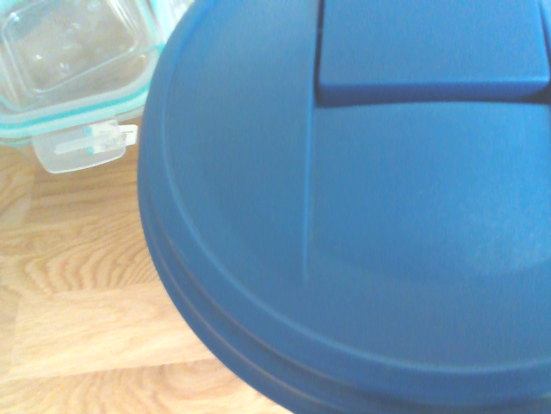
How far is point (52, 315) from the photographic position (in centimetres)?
31.5

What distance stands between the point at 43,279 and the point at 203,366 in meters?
0.116

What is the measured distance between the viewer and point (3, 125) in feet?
0.977

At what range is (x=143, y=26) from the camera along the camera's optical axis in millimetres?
314

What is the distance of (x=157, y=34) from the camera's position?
313mm

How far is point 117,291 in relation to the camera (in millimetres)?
318

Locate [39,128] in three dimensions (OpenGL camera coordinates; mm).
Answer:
(-134, 41, -297)

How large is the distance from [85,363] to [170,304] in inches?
2.23

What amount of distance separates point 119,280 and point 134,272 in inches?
0.40

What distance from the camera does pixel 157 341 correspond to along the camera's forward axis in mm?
303

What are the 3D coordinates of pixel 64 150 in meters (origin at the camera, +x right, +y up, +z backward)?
(-0.122, 0.030, -0.302)

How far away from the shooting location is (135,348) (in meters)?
0.302

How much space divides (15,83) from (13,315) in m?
0.138

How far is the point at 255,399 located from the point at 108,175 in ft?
0.576

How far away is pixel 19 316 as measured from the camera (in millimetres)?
316

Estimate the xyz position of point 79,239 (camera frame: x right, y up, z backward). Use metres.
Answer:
(-0.126, -0.024, -0.335)

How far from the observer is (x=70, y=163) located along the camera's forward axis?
0.993 ft

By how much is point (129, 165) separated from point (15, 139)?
0.074 meters
